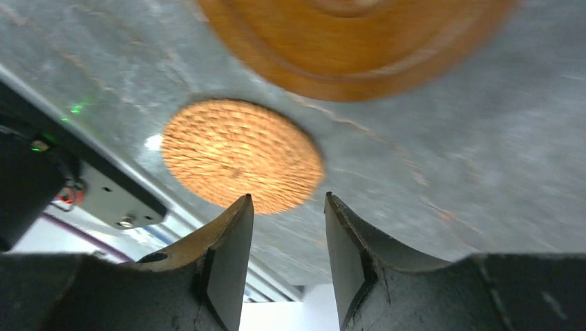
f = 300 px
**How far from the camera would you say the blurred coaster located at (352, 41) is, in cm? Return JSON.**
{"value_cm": 11.2}

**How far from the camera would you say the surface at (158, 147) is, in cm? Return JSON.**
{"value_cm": 19.1}

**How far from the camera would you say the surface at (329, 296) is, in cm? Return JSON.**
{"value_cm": 36.0}

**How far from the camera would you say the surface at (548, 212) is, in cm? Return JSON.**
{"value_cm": 18.0}

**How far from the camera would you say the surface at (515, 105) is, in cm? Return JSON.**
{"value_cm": 13.0}

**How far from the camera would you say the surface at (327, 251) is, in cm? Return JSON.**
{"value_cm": 26.4}

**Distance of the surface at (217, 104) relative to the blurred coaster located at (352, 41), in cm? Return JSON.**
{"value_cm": 7.5}

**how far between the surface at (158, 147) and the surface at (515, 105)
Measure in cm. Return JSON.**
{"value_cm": 19.4}

